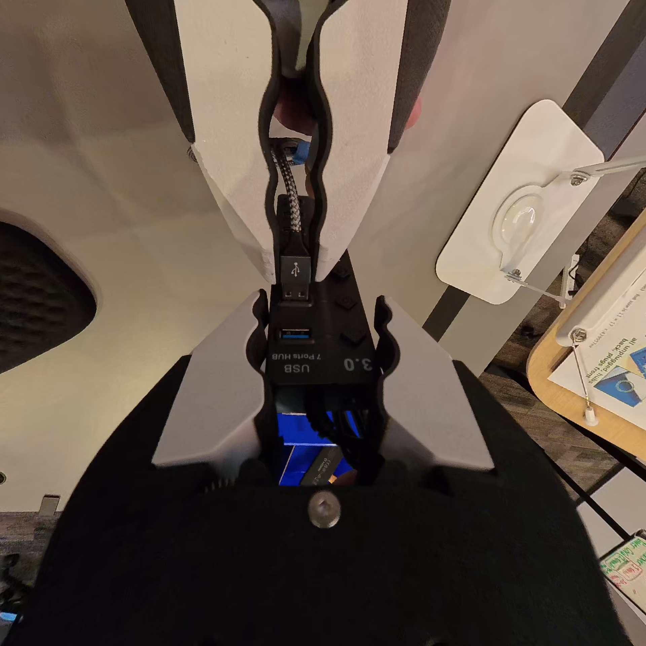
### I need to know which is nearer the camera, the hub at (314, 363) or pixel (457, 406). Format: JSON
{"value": "pixel (457, 406)"}

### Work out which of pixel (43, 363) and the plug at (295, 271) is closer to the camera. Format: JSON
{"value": "plug at (295, 271)"}

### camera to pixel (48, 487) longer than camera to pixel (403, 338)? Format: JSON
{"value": true}

